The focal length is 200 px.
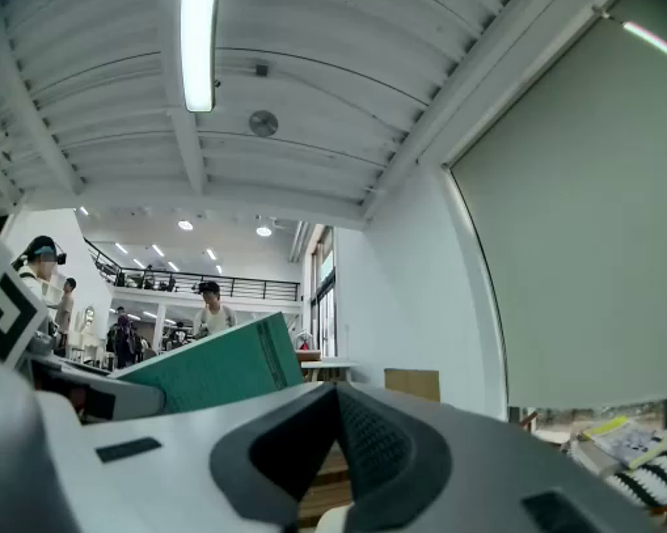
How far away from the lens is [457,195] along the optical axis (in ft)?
4.484

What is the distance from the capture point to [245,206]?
6.629ft

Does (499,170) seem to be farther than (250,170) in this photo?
No

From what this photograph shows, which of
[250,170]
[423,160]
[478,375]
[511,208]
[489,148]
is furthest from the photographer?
[250,170]

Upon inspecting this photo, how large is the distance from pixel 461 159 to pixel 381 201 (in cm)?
93.5

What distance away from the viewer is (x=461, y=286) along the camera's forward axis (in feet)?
3.497

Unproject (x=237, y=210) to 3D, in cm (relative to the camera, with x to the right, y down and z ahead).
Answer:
(-105.6, -63.8, 206.5)

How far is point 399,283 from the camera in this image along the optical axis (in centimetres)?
172.7

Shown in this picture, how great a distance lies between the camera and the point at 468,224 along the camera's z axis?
1.249 metres

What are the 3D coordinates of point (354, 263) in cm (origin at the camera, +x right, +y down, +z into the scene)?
(29.5, -3.9, 277.4)

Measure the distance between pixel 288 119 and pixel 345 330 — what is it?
260.5cm

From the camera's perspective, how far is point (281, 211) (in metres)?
2.132

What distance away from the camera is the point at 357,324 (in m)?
2.452

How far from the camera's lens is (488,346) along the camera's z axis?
0.872 m

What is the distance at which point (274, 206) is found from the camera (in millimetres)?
2078

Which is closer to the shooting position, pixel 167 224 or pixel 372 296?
pixel 372 296

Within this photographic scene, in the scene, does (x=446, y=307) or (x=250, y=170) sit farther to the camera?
(x=250, y=170)

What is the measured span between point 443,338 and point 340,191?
6.122 ft

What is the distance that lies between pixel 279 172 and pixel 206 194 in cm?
82.6

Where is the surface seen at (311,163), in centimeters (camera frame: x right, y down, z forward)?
(-22.1, -103.2, 187.5)

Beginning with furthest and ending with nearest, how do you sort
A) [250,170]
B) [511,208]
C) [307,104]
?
[250,170]
[307,104]
[511,208]

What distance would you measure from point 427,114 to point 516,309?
1.574m

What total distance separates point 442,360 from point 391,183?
64.99 inches
